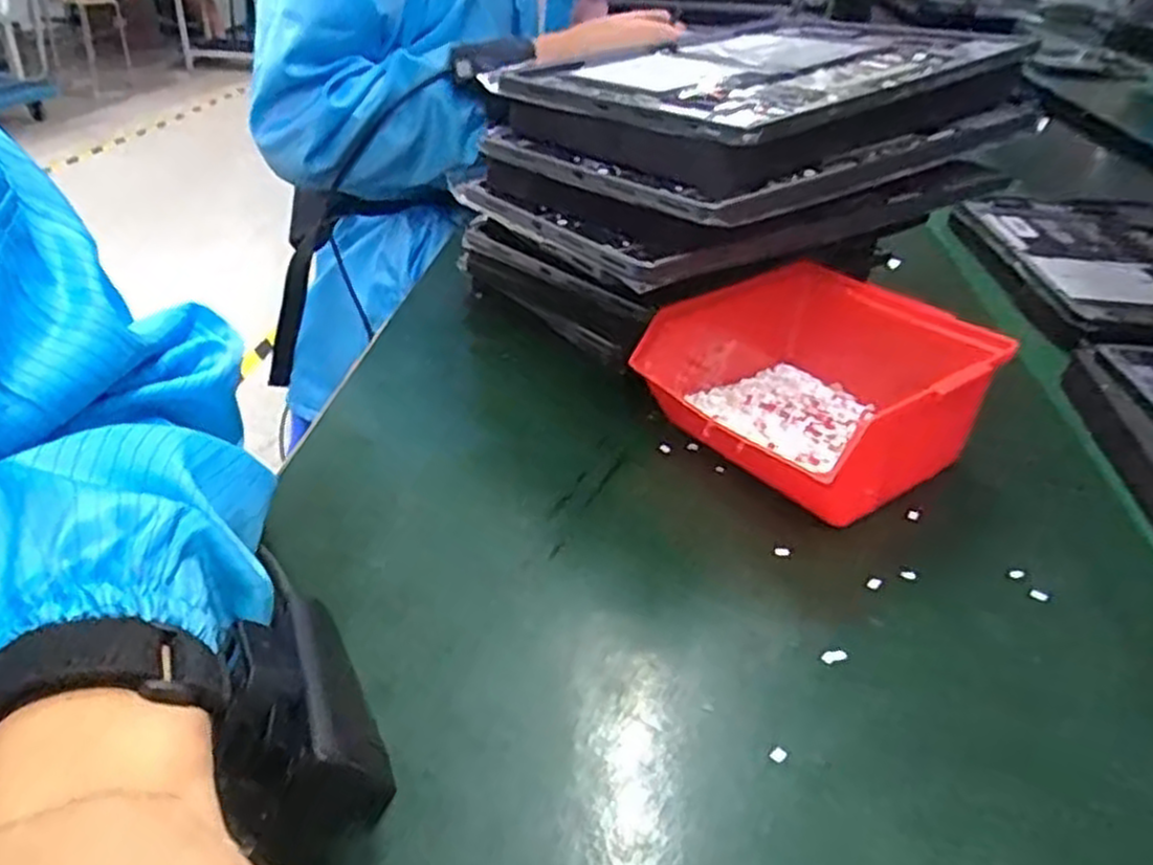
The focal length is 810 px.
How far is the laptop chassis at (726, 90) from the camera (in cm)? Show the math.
Edges: (487, 86), (1033, 44)
Actual size ≈ 30.7 cm
Size in the image = sqrt((1033 - 487)^2 + (86 - 44)^2) = 548 px
Depth = focal length * actual size / size in the image = 810 * 30.7 / 548 = 45.4 cm
